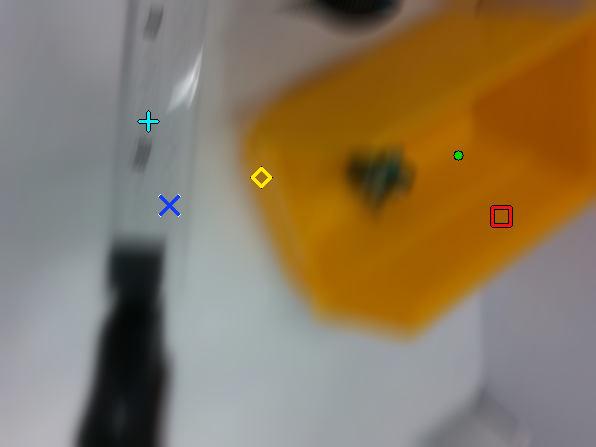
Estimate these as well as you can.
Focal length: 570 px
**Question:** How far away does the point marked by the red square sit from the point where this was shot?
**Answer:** 40.4 centimeters.

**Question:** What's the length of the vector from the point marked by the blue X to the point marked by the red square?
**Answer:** It comes to 22.9 centimeters.

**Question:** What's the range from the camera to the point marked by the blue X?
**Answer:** The point marked by the blue X sits about 36.9 centimeters away.

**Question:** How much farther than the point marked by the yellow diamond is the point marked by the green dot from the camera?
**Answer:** I'd say 10.7 centimeters.

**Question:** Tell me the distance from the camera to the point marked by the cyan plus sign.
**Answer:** I'd say 34.0 centimeters.

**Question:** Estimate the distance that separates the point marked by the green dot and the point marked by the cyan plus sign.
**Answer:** The distance is about 25.5 centimeters.

